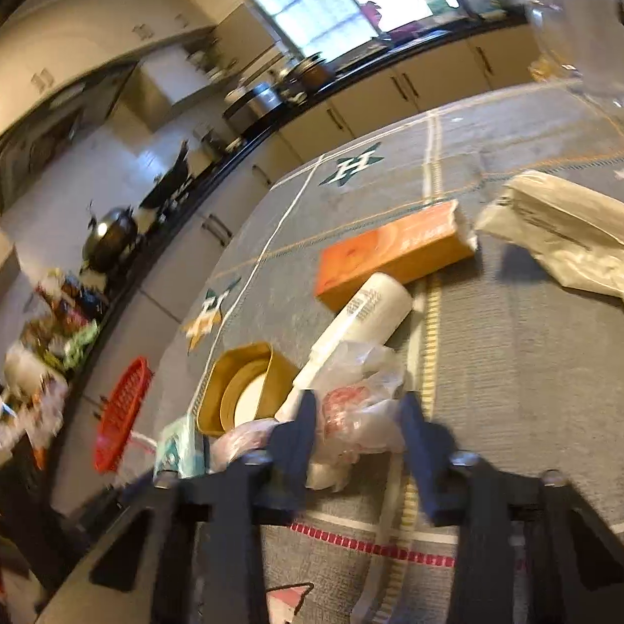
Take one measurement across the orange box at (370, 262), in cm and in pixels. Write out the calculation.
Actual size ≈ 10.7 cm
Edges: (314, 286), (467, 224)
Size in pixels = √((467 - 314)² + (286 - 224)²) = 165 px
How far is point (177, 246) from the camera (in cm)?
94.7
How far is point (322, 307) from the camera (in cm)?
22.8
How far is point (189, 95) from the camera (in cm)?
119.0
